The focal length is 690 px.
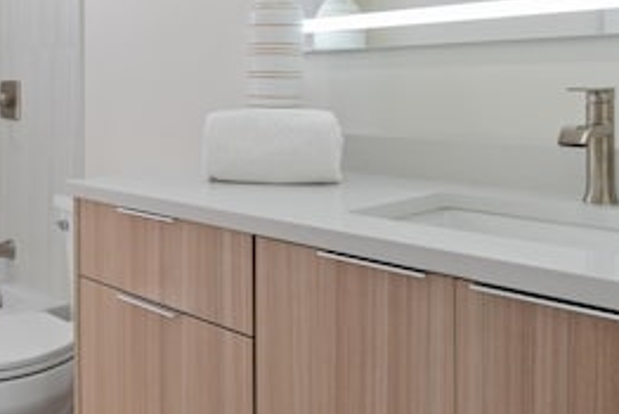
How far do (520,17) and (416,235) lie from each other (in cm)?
64

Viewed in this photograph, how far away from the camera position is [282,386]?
104cm

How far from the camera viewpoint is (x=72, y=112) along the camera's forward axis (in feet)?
7.55

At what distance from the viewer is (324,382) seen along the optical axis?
997 millimetres

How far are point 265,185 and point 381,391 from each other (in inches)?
19.7

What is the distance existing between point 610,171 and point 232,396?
0.71 metres

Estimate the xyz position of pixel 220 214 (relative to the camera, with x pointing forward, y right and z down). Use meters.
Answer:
(1.07, -0.14, 0.01)

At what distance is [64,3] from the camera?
2.28 m

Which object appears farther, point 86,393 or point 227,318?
point 86,393

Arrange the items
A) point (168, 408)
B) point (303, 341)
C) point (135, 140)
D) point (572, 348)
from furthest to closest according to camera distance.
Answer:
point (135, 140), point (168, 408), point (303, 341), point (572, 348)

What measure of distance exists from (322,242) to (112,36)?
4.78ft

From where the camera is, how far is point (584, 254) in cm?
86

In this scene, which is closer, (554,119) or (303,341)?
(303,341)

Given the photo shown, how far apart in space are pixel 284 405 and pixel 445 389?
0.85 feet

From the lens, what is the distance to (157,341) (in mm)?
1205

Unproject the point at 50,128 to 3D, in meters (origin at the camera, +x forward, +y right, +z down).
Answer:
(2.41, -0.96, -0.28)

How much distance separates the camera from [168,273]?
117 cm

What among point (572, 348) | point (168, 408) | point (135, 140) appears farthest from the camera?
point (135, 140)

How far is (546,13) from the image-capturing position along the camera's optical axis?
1.34 metres

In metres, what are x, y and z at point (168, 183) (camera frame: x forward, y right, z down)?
(1.34, -0.28, -0.05)

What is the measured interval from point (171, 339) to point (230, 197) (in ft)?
0.85

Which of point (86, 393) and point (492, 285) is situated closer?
point (492, 285)

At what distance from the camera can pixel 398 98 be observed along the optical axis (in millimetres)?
1536
